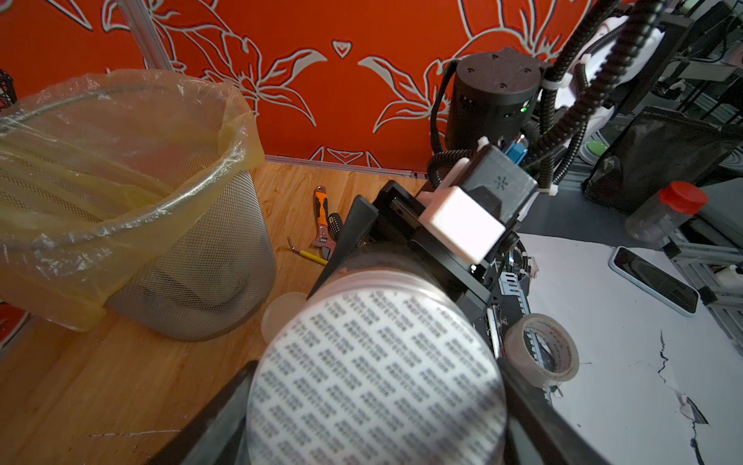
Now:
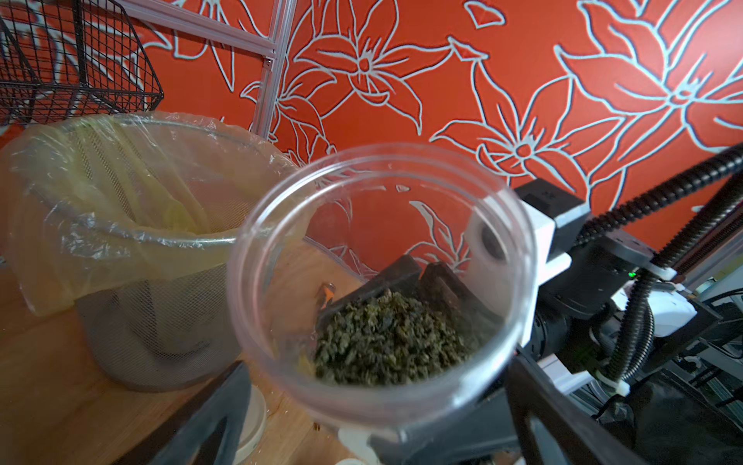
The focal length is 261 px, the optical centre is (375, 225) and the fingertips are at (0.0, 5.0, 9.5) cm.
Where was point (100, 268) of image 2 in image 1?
[96, 274]
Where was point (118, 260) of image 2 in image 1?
[105, 260]
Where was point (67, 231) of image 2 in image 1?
[35, 260]
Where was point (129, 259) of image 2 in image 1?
[114, 254]
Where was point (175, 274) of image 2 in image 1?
[166, 246]
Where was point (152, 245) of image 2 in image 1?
[121, 233]
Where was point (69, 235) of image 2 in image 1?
[41, 262]
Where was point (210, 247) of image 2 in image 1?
[176, 208]
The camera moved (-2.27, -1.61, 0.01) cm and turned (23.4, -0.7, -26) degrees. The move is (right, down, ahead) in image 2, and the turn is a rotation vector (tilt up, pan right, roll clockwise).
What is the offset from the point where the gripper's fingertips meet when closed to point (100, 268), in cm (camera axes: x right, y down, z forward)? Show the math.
Same point in image 1: (96, 274)
Lens distortion: small, but non-square pixels can throw off triangulation
Depth by eye ≈ 21.0 cm
Right of the camera ≈ -22.3 cm
Down from the camera ≈ 3.3 cm
From the fingertips = (right, down, depth) - fingertips = (-22.3, 3.3, 21.0) - (0.0, 5.0, 9.5) = (-22.3, -1.7, 11.5) cm
Between the fingers? no
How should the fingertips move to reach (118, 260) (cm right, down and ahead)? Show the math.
Same point in image 1: (105, 260)
Lens distortion: small
Corrected for the turn = (105, 260) rotated by (-23.4, 0.7, 26) degrees = (89, 240)
Parallax in x = 89 - 118 = -29 px
Pixels from centre = 89 - 375 = -286 px
Depth = (focal length × move right - pixels from centre × move ahead) / parallax = (261 × (-2.27) - (-286) × 0.01) / (-29) = (-592.47 - (-2.86)) / (-29) = -589.61 / (-29) = 20.3 cm
Right of the camera ≈ -20.1 cm
Down from the camera ≈ 2.6 cm
From the fingertips = (right, down, depth) - fingertips = (-20.1, 2.6, 20.3) - (0.0, 5.0, 9.5) = (-20.1, -2.4, 10.8) cm
Between the fingers? no
